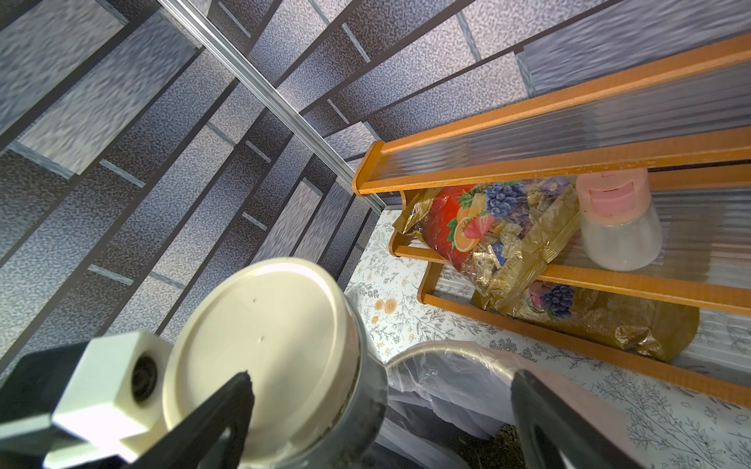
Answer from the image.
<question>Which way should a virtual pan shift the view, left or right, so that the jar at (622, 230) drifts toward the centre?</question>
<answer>Right</answer>
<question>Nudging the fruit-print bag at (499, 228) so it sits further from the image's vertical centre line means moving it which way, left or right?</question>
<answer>Right</answer>
